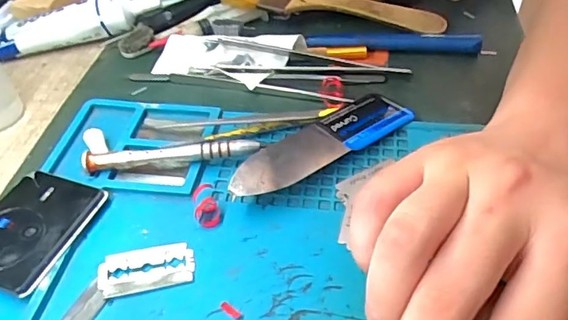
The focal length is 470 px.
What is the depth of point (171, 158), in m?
0.254
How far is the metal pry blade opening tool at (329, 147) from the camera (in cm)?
26.2
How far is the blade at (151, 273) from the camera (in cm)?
21.8
